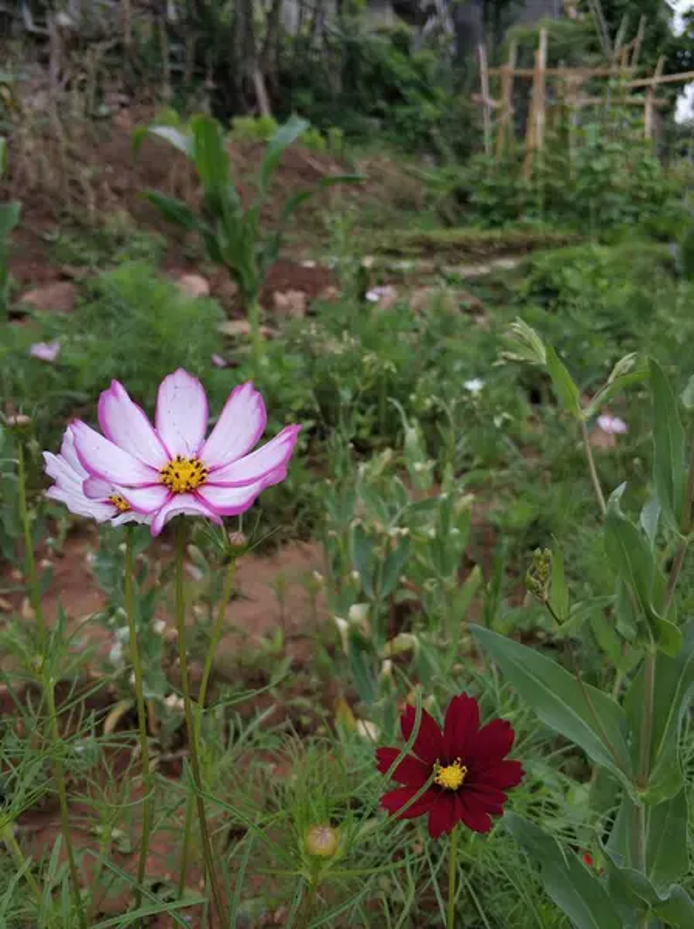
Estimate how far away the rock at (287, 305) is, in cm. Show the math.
Edges: (273, 303), (307, 303)
Physical size ≈ 6.2 cm
Size in the image = 307 − 273 = 34 px
Focal length ≈ 790 px
Depth = focal length × physical size / size in the image = 790 × 6.2 / 34 = 144.1 cm
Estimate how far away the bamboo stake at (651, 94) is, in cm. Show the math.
Edges: (659, 58), (649, 140)
Physical size ≈ 36.3 cm
Size in the image = √((659 − 649)² + (140 − 58)²) = 83 px
Depth = focal length × physical size / size in the image = 790 × 36.3 / 83 = 345.5 cm
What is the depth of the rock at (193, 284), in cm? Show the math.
Edges: (177, 284), (209, 284)
Physical size ≈ 6.1 cm
Size in the image = 209 − 177 = 32 px
Depth = focal length × physical size / size in the image = 790 × 6.1 / 32 = 150.6 cm
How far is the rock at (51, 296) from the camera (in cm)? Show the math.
Edges: (19, 298), (76, 298)
Physical size ≈ 9.8 cm
Size in the image = 76 − 19 = 57 px
Depth = focal length × physical size / size in the image = 790 × 9.8 / 57 = 135.8 cm
